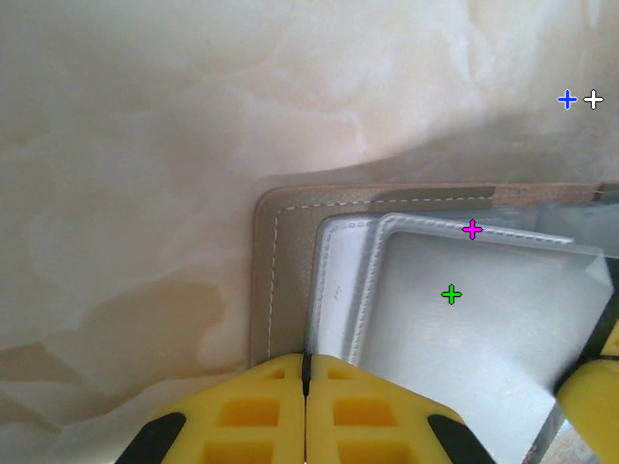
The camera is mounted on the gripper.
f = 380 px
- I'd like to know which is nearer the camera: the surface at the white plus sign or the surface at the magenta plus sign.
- The surface at the magenta plus sign.
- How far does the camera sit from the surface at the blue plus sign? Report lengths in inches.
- 4.5 inches.
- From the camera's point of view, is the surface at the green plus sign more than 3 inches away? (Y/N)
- Y.
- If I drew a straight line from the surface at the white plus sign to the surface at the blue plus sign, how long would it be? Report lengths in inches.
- 0.6 inches.
